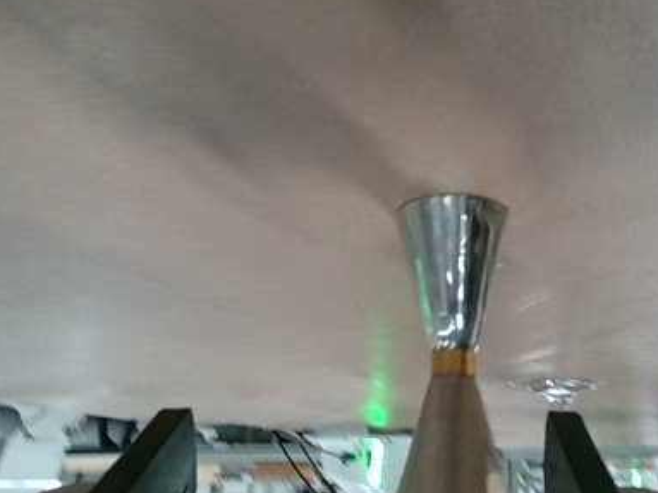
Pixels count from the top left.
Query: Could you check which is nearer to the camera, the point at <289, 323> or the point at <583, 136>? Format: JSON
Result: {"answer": "point at <583, 136>"}
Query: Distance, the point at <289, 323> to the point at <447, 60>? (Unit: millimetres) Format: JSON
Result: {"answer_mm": 276}
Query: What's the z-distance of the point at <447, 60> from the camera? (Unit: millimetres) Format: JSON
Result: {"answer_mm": 144}
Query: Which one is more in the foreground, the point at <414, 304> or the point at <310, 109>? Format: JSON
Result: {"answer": "point at <310, 109>"}
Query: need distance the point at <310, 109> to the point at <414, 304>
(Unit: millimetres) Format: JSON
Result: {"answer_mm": 200}
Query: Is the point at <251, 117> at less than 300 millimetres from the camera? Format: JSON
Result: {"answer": true}
